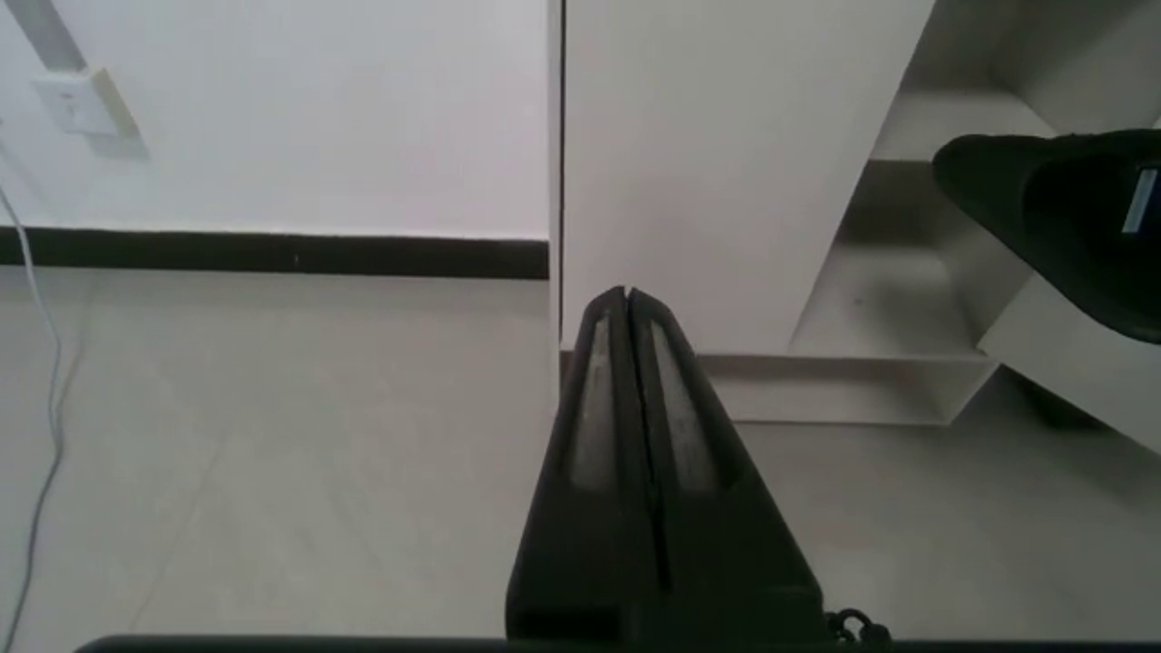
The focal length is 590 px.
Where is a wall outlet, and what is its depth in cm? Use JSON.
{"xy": [78, 93], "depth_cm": 56.9}
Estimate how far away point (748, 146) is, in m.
0.388
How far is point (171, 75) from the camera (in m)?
0.576
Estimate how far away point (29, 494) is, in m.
0.561
